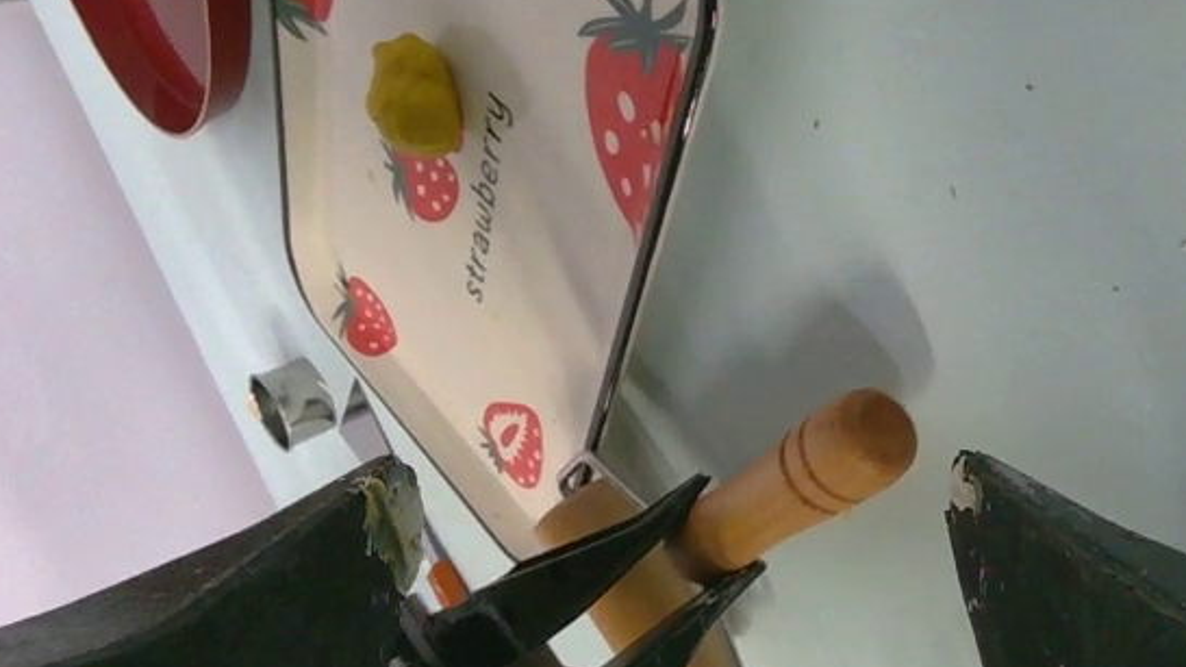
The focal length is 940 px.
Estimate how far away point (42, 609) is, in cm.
80.7
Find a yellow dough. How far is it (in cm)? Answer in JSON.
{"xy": [411, 103], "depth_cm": 36.5}
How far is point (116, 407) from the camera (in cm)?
86.6
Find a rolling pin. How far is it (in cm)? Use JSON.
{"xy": [841, 455], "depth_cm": 25.4}
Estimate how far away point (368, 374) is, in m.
0.562
